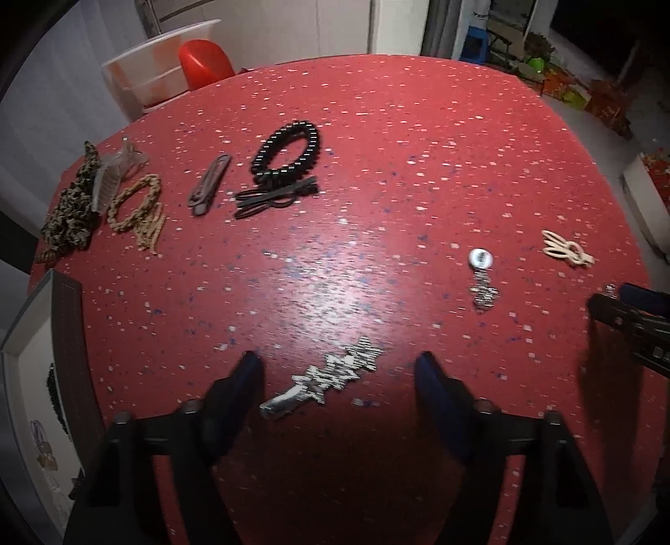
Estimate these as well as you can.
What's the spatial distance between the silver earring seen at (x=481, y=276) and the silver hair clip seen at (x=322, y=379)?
10.4 centimetres

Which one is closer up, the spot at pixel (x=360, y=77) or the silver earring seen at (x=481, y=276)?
The silver earring seen at (x=481, y=276)

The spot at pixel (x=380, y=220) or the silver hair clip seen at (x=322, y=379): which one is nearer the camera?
The silver hair clip seen at (x=322, y=379)

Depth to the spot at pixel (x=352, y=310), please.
13.1 centimetres

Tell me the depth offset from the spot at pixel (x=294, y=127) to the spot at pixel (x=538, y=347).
-4.0 centimetres

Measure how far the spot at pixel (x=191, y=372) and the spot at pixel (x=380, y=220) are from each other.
13.9 centimetres

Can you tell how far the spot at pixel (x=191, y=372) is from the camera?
12.0 centimetres

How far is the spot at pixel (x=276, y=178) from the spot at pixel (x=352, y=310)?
9.3 centimetres

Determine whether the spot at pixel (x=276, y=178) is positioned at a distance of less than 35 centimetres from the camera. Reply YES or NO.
YES

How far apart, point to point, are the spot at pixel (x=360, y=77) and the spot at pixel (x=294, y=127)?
12.8 centimetres

